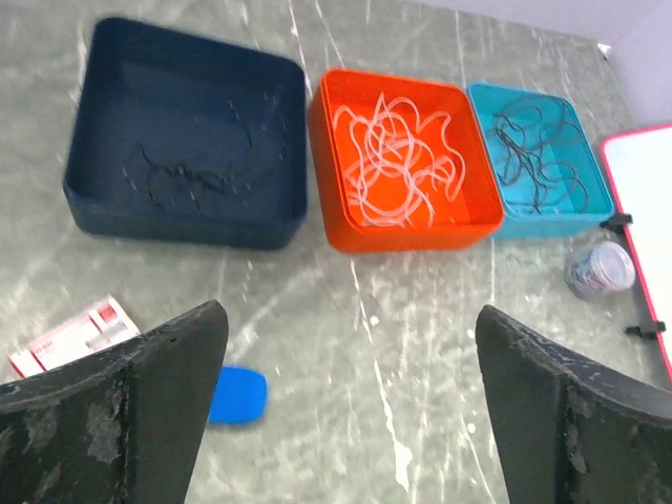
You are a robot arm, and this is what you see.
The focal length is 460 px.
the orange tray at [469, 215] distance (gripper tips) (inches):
16
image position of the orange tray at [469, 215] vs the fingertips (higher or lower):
higher
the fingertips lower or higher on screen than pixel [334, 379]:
higher
